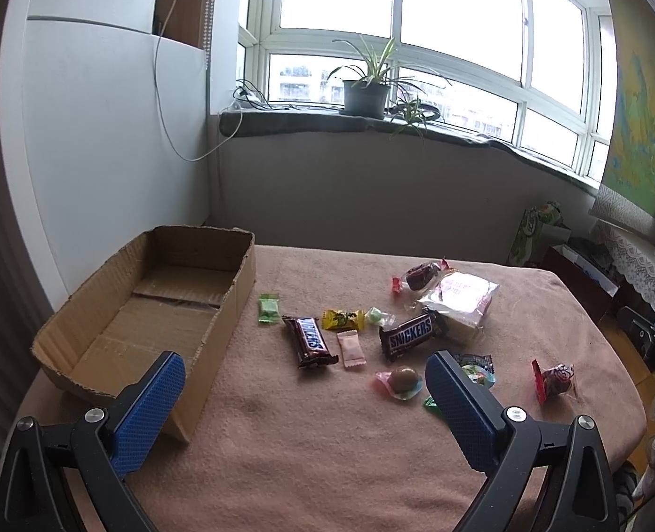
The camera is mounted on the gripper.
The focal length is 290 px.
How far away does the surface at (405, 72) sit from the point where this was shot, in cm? Its depth is about 126.1 cm.
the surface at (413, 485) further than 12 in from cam No
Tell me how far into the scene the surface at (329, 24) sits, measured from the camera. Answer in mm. Roughly 1118 mm from the viewpoint.
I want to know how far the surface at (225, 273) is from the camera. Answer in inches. Looks like 14.7 in.
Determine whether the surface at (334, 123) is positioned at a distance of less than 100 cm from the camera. Yes
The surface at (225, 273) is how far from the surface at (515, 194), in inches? I'd say 38.2 in.
